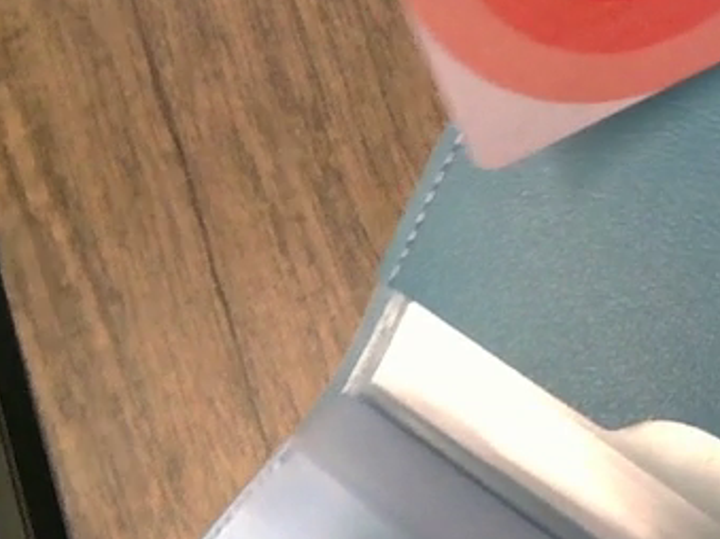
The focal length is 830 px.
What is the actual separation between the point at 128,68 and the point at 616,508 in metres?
0.117

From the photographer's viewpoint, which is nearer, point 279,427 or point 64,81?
point 279,427

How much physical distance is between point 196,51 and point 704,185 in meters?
0.094

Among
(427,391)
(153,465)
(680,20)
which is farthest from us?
(153,465)

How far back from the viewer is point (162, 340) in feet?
0.475

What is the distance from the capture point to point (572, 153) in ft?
0.356

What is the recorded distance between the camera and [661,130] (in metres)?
0.101

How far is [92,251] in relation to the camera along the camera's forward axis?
6.10 inches

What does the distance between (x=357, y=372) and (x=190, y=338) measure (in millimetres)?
33

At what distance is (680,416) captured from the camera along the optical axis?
9.6 cm

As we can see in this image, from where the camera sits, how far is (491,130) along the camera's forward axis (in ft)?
0.304

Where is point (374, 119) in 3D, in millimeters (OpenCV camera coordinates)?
(3, -24, 135)

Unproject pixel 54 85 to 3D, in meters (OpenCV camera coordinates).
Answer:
(-0.059, -0.035, 0.167)

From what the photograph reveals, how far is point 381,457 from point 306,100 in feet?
0.204

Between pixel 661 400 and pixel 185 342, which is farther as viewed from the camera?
pixel 185 342

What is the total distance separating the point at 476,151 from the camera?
0.310 ft

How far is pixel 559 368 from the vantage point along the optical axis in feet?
0.345

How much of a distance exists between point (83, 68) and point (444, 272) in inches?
3.43

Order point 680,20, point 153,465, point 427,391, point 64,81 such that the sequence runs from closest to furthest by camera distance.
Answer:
point 680,20 < point 427,391 < point 153,465 < point 64,81

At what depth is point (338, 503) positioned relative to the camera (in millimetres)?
110

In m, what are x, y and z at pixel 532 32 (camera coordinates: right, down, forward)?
(0.018, -0.024, 0.085)

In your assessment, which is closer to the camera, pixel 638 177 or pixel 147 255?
pixel 638 177

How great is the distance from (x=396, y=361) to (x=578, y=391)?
0.098 ft
